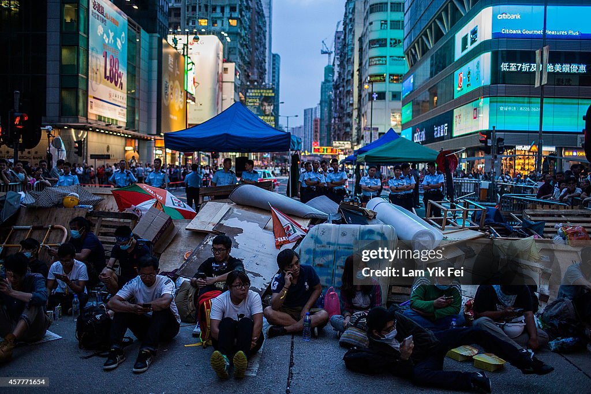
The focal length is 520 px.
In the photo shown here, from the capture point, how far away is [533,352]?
18.4 ft

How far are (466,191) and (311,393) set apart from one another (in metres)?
18.3

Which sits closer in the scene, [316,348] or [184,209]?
[316,348]

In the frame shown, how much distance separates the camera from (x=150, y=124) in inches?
2200

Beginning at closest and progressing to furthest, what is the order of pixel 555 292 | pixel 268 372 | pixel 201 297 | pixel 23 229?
pixel 268 372 < pixel 201 297 < pixel 555 292 < pixel 23 229

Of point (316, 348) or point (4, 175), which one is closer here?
point (316, 348)

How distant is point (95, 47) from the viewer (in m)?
40.7

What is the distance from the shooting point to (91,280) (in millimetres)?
7418

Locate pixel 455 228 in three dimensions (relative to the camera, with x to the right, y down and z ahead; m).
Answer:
(2.99, 0.58, 9.65)

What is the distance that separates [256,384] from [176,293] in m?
2.53

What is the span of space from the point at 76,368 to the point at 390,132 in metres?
18.0

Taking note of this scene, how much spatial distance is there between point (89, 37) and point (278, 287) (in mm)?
38630

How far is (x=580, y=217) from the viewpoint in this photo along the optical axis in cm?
1065

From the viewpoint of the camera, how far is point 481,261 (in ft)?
23.1

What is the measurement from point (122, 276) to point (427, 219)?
6.34m

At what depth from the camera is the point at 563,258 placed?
800cm

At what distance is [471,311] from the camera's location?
6430mm

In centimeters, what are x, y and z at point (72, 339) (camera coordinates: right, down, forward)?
(-258, 165, 599)

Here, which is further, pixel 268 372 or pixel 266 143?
pixel 266 143

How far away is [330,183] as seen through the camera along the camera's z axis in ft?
50.9

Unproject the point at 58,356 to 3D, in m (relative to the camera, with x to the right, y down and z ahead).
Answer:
(-2.48, 1.67, 5.41)

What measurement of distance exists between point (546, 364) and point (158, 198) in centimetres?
862

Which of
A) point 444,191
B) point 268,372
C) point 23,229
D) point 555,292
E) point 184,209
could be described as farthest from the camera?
point 444,191
